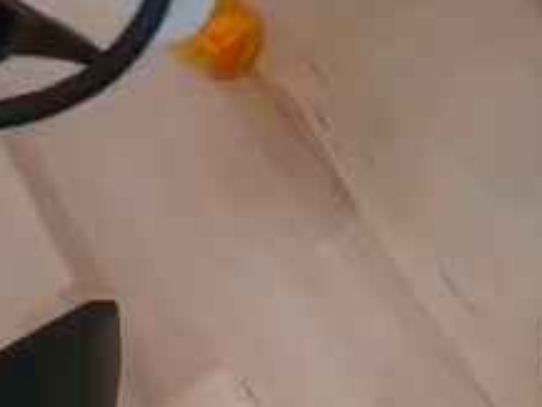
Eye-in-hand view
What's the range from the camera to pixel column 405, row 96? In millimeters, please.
360 millimeters

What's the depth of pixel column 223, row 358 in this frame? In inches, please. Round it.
15 inches

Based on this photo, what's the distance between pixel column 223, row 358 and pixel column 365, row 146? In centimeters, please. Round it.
12 centimeters

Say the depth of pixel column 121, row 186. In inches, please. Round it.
16 inches

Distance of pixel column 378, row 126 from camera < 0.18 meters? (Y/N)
N

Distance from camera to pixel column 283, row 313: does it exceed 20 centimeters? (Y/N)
Y

